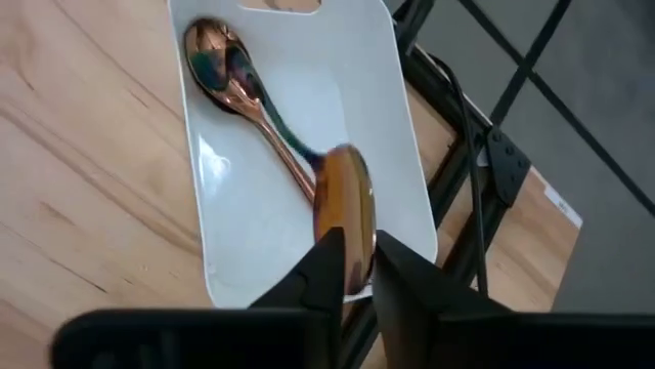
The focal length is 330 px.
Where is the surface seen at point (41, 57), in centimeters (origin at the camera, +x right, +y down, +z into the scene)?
(-18.9, -8.5, 21.8)

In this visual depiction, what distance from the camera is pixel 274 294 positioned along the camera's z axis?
0.208ft

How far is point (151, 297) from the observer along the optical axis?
219 mm

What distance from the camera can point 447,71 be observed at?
32.5 centimetres

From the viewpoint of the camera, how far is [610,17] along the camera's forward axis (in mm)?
2135

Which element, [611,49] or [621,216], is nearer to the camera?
[621,216]

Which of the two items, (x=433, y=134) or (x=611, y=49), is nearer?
(x=433, y=134)

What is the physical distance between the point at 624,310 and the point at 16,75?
7.867 ft

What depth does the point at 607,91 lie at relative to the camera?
1.992 meters

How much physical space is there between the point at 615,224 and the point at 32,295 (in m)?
2.375

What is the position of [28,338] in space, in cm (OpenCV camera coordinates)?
(-17.4, 8.9, 19.2)

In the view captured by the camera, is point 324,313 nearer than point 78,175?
Yes

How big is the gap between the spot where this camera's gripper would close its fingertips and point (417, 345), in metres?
0.046

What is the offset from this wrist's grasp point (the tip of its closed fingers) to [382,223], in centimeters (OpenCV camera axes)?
(2.8, 0.8, 12.6)

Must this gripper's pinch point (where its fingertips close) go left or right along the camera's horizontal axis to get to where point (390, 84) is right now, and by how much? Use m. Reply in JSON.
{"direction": "right", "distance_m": 0.033}

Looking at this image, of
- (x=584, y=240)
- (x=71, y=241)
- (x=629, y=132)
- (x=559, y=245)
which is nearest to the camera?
(x=71, y=241)

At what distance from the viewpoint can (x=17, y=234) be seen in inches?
7.81

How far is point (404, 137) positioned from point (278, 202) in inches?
4.20

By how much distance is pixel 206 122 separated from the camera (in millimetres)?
248

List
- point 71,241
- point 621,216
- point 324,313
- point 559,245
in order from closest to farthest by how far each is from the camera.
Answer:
point 324,313
point 71,241
point 559,245
point 621,216

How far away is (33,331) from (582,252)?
208.5cm

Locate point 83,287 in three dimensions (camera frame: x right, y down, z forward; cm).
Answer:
(-15.2, 6.3, 20.6)

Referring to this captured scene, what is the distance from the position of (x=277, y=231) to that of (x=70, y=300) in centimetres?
13.6

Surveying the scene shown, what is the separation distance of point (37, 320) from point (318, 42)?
262 mm

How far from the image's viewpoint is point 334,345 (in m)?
0.067

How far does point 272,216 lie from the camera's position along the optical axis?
10.07 inches

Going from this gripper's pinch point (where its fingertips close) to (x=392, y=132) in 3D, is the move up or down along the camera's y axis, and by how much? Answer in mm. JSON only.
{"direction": "up", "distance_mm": 56}
